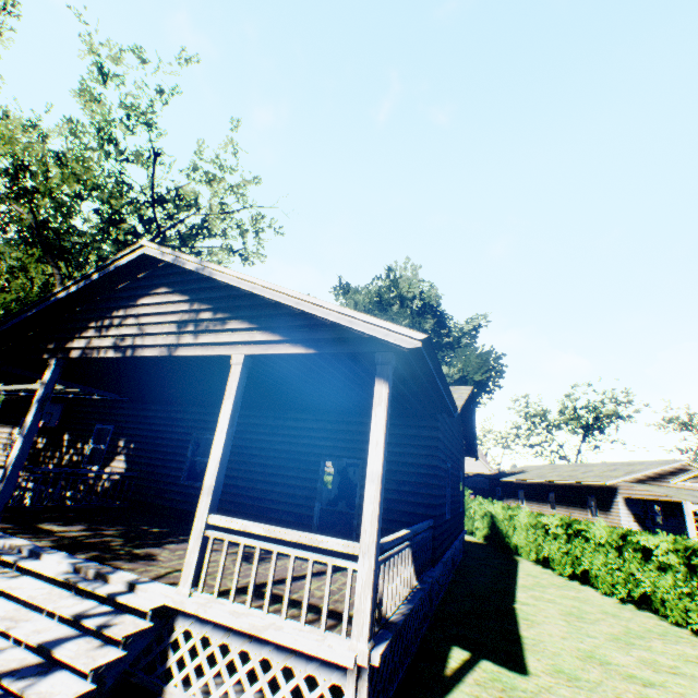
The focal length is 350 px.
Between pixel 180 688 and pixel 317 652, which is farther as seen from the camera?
pixel 180 688

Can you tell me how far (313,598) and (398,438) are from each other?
4.62m

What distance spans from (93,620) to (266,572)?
277cm

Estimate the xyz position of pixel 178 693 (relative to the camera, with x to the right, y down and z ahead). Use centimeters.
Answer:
(-210, 424, 430)

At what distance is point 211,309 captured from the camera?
6465mm

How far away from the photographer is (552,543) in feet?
48.8

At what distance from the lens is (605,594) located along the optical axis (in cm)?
1213

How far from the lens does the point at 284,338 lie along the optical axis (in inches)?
221

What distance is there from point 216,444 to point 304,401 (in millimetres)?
3864

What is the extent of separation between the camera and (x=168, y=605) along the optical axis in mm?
4750

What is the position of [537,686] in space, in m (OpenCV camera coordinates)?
(3.04, 5.46, 5.65)

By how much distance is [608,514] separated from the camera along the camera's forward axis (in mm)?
24938

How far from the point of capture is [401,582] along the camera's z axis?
560cm

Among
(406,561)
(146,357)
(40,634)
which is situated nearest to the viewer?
(40,634)

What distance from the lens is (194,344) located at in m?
6.29

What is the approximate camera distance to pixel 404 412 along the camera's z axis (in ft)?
29.2

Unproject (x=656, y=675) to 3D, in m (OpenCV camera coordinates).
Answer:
(5.76, 6.13, 6.55)

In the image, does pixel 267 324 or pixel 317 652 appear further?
pixel 267 324

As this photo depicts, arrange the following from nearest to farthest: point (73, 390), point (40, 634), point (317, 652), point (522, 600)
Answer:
point (317, 652) → point (40, 634) → point (522, 600) → point (73, 390)

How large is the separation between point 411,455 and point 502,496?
37.2m

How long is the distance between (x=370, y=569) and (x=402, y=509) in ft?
16.6

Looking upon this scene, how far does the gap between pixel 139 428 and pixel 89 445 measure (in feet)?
8.05

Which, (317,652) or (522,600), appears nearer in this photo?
(317,652)
